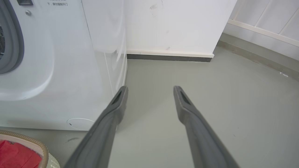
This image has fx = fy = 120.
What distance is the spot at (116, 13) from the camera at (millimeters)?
411
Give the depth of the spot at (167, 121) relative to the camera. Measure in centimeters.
55.3
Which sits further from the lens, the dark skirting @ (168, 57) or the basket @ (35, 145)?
dark skirting
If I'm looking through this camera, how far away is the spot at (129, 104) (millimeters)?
612
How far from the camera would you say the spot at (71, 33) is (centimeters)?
18.6
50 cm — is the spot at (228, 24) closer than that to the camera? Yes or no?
no
